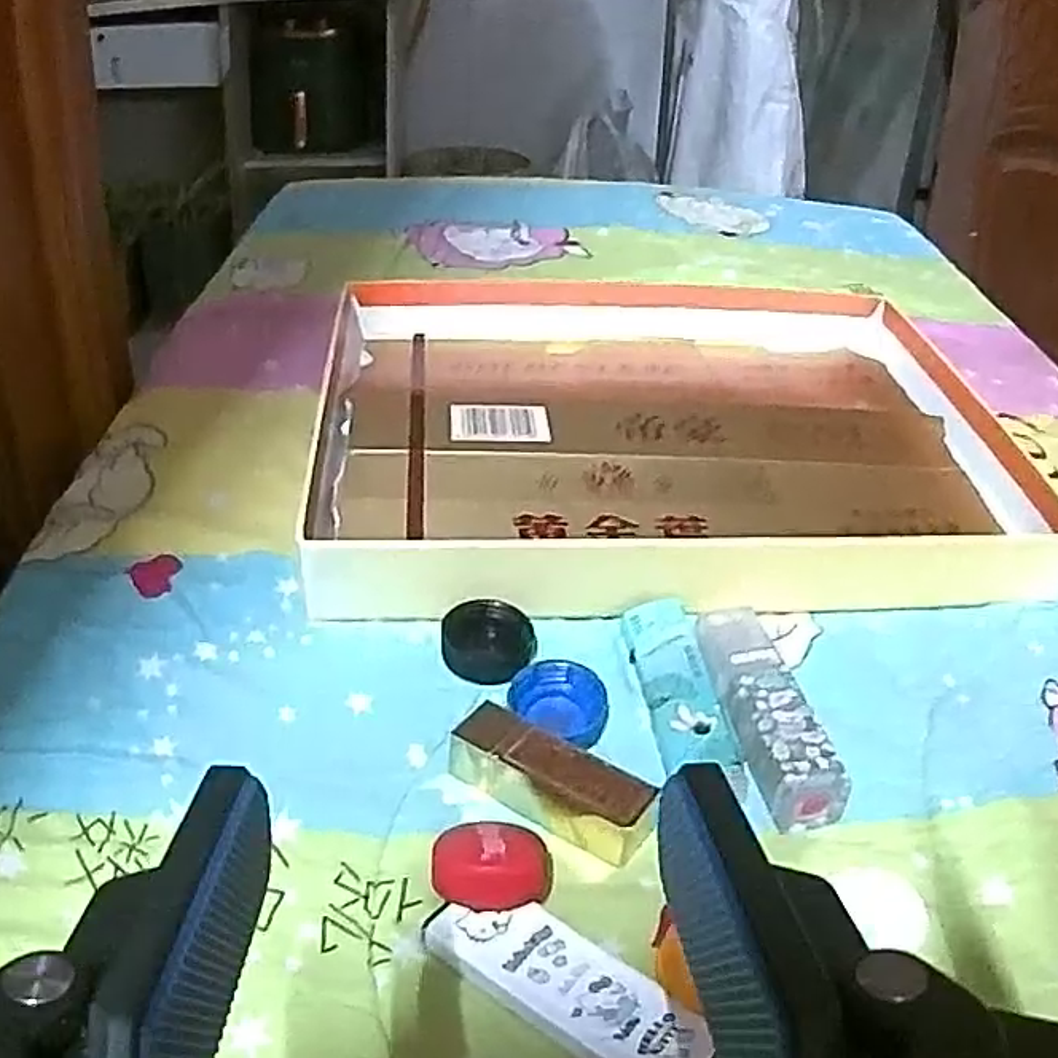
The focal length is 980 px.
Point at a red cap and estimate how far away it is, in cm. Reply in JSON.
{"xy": [489, 864], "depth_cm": 23.3}
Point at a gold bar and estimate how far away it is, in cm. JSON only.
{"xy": [553, 787], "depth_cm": 25.9}
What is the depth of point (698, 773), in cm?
11.6
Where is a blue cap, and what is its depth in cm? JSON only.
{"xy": [556, 700], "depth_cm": 29.8}
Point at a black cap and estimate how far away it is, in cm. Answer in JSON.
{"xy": [485, 641], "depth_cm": 31.4}
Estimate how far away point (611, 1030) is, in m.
0.205
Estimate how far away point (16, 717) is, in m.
0.287
